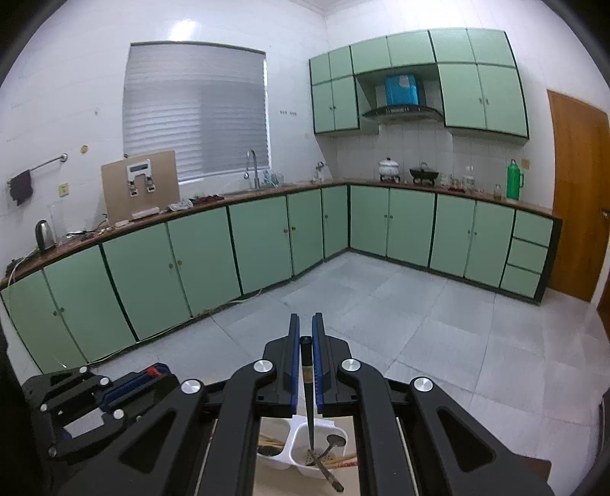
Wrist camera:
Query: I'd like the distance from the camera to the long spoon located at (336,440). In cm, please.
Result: 24.4 cm from the camera.
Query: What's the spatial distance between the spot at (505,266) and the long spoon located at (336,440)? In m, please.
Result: Looks like 2.012 m.
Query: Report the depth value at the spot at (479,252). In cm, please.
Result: Maybe 157.3 cm.
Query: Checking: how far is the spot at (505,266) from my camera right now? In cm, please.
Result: It's roughly 141.7 cm from the lens.
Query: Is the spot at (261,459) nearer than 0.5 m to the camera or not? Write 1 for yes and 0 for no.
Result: 1
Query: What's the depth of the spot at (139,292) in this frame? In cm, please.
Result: 116.3 cm.
